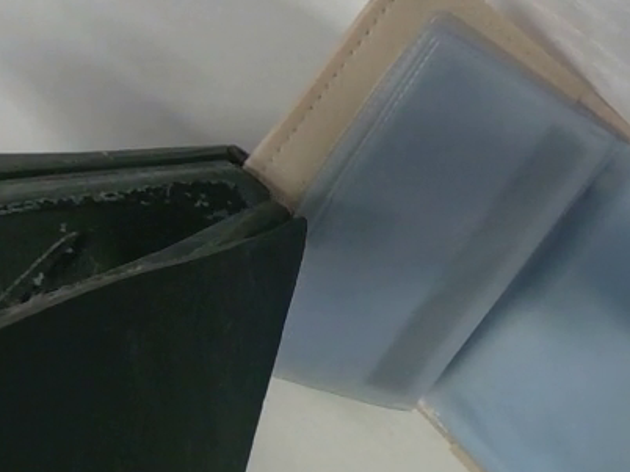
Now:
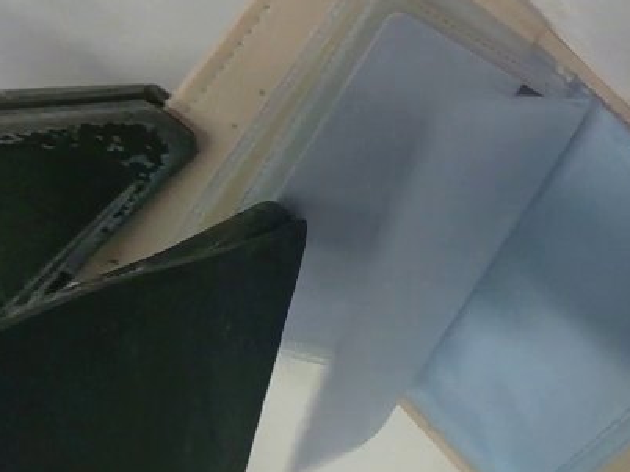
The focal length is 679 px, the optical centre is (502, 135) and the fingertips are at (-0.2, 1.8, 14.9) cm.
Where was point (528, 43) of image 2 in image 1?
[572, 102]
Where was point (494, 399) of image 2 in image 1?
[545, 436]
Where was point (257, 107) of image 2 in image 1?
[320, 167]
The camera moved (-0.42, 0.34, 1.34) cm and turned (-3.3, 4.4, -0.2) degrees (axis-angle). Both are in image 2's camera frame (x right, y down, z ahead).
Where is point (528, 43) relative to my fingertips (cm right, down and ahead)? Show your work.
Same point in image 1: (572, 102)
Lens distortion: small
Corrected for the turn = (572, 102) rotated by (3.3, -4.4, 0.2) degrees = (520, 63)
Disparity in y = 63 − 43 = 20 px
Pixels from centre = 63 − 135 = -72 px
Depth = (focal length × move down − pixels from centre × move ahead) / disparity = (679 × 0.34 − (-72) × 1.34) / 20 = (230.86 − (-96.48)) / 20 = 327.34 / 20 = 16.4 cm
Right of the camera = (x − centre x) × depth / focal length = (528 − 502) × 16.4 / 679 = 0.6 cm
Down from the camera = (y − centre y) × depth / focal length = (43 − 135) × 16.4 / 679 = -2.2 cm
Offset = (right, down, depth) − fingertips = (0.6, -2.2, 16.4) − (-0.2, 1.8, 14.9) = (0.8, -4.0, 1.5) cm
Between the fingers? no
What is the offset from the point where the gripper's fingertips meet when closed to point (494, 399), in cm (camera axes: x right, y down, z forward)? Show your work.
Same point in image 1: (545, 436)
Lens distortion: small
Corrected for the turn = (545, 436) rotated by (3.3, -4.4, 0.2) degrees = (491, 390)
Disparity in y = 390 − 399 = -9 px, too small to triangulate
Estimated depth ≈ 18.3 cm
Right of the camera = (x − centre x) × depth / focal length = (494 − 502) × 18.3 / 679 = -0.2 cm
Down from the camera = (y − centre y) × depth / focal length = (399 − 135) × 18.3 / 679 = 7.1 cm
Offset = (right, down, depth) − fingertips = (-0.2, 7.1, 18.3) − (-0.2, 1.8, 14.9) = (0.0, 5.3, 3.4) cm
Between the fingers? no
